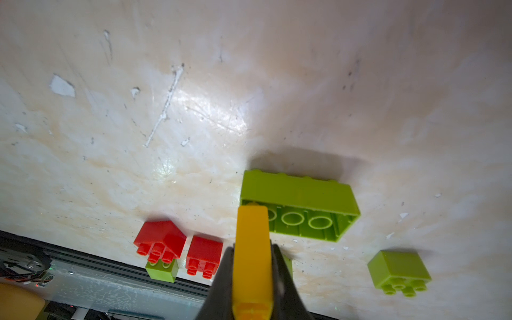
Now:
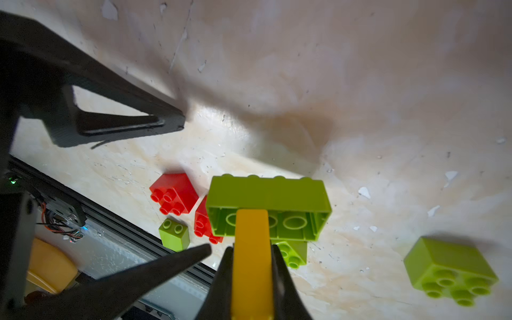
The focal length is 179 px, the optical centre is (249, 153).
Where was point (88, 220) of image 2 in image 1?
[54, 261]
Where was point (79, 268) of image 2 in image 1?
[46, 298]
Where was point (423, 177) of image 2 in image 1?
[384, 216]
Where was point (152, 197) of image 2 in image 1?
[138, 251]
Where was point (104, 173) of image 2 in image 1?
[71, 223]
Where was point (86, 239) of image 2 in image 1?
[54, 278]
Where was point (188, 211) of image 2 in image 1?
[178, 256]
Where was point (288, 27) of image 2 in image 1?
[274, 118]
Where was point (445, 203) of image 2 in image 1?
[398, 230]
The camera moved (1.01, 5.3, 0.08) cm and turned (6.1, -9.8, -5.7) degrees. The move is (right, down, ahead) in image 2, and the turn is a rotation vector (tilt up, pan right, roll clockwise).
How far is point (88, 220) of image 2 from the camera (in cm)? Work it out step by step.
Match in image 1: (54, 261)
Lens distortion: small, but non-square pixels can throw off triangulation
Depth ≈ 31.6 cm
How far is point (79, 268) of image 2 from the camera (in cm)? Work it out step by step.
Match in image 1: (46, 298)
Lens distortion: small, but non-square pixels can throw off triangulation
Depth ≈ 57.6 cm
